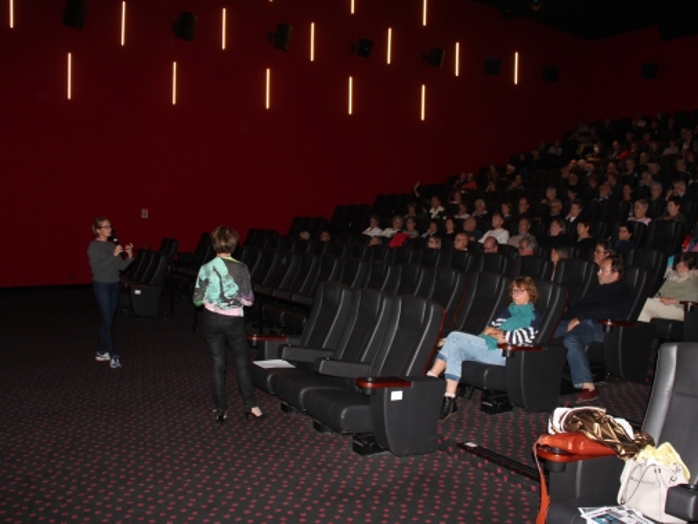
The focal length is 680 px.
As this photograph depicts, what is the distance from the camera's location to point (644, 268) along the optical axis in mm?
5043

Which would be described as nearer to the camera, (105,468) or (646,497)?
(646,497)

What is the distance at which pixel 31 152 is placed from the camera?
31.7 feet

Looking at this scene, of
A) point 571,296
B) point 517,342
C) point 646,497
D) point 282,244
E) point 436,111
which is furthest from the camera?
point 436,111

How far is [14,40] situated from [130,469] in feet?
26.7

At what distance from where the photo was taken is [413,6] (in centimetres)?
1278

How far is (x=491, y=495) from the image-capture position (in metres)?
2.97

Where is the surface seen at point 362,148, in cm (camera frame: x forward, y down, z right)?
(1250, -209, 26)

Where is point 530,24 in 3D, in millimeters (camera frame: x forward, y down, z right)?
(14517, -5105, 3889)

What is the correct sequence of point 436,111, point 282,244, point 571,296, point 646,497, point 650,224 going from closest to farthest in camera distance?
point 646,497 < point 571,296 < point 650,224 < point 282,244 < point 436,111

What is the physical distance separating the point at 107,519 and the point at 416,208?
8.51 m

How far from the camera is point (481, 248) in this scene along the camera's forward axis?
24.0ft

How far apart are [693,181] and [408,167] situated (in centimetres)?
557

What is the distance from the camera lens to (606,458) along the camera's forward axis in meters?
2.39

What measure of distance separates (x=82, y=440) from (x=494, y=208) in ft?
23.0

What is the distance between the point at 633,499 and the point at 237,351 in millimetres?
2421

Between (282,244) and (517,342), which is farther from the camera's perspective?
(282,244)

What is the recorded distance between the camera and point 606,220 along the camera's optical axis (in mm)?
8026

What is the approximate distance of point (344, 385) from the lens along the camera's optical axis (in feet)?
13.0

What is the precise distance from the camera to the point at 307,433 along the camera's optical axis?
12.6 ft

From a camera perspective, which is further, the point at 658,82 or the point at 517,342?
the point at 658,82

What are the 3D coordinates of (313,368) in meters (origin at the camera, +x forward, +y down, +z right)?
(4.09, 0.64, -0.22)

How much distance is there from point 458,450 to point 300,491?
2.91 ft
